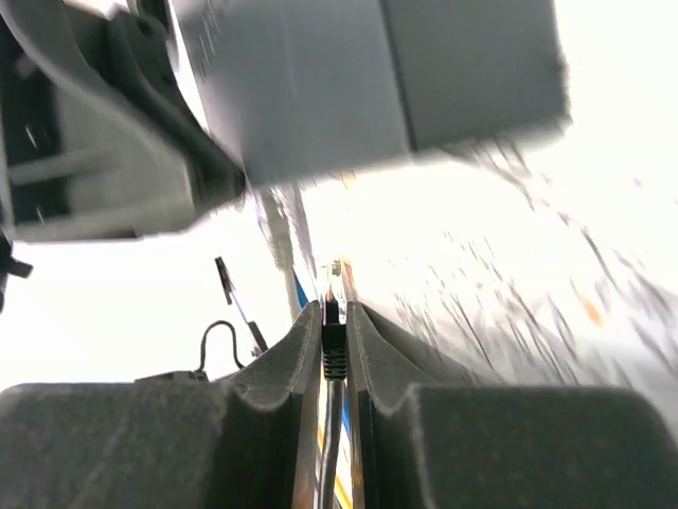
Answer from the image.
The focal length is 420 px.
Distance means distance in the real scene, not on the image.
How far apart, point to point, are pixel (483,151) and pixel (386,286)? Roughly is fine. 0.06 m
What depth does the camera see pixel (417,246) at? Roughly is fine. 0.10 m
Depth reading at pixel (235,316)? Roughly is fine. 0.74 m
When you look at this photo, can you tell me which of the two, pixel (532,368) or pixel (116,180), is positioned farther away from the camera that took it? Pixel (116,180)
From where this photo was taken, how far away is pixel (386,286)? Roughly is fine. 0.12 m
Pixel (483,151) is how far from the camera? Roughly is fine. 0.07 m
